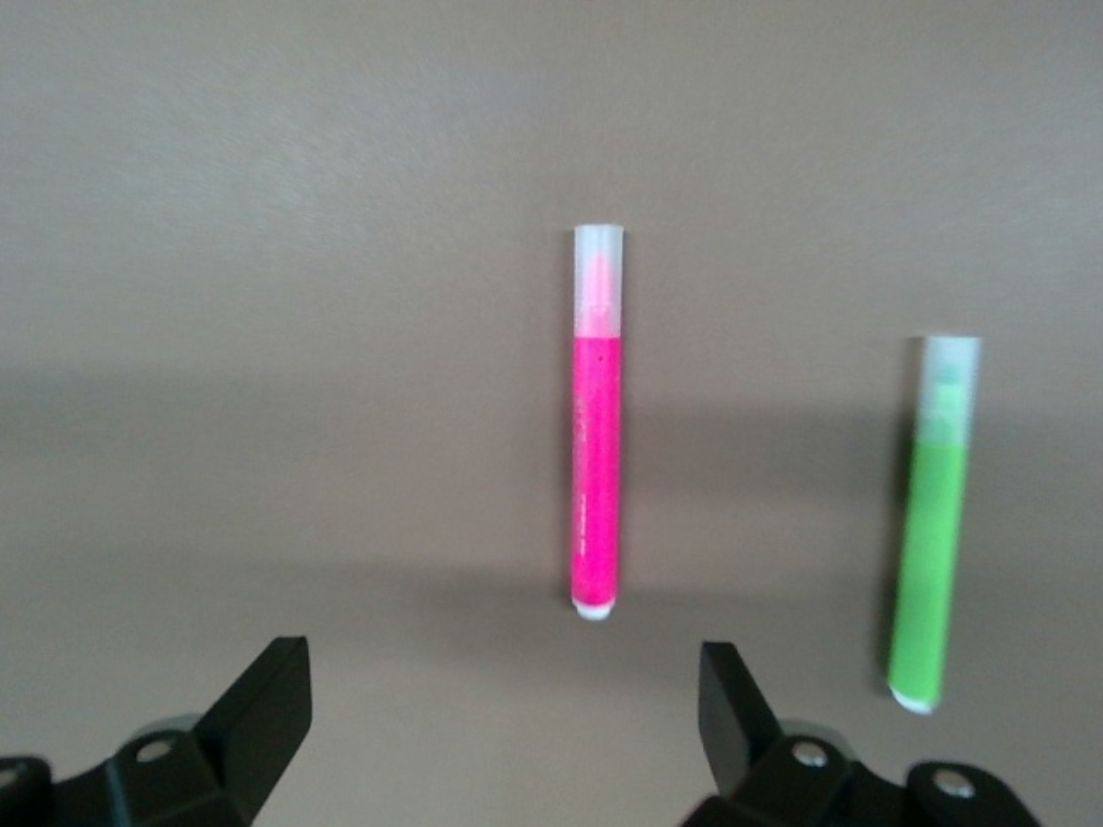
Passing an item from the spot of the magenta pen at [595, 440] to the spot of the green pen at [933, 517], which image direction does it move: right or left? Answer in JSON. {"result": "right"}
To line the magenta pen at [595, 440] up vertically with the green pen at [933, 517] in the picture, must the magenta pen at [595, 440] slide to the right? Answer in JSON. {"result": "yes"}
